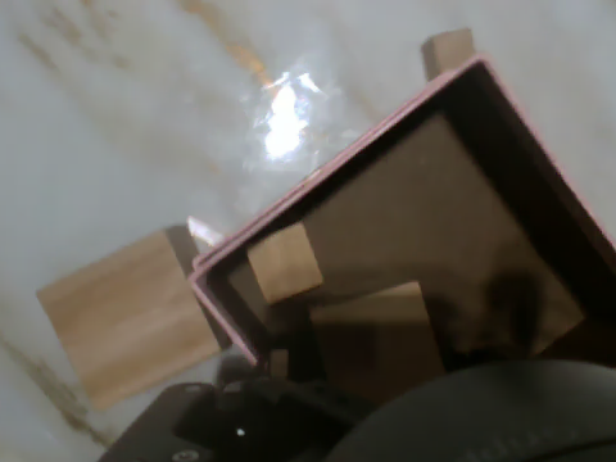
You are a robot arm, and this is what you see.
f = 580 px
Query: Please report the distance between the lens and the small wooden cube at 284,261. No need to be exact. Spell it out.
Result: Twenty-seven centimetres.
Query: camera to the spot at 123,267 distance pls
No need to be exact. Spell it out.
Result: Twenty-five centimetres.
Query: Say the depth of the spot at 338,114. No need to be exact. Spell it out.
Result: Thirty centimetres.
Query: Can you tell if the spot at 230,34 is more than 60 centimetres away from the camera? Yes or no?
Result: No.
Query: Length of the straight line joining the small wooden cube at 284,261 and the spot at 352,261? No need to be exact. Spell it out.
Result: Five centimetres.
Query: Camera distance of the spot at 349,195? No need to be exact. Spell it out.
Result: Thirty centimetres.
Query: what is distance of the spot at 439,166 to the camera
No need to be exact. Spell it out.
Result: Thirty centimetres.
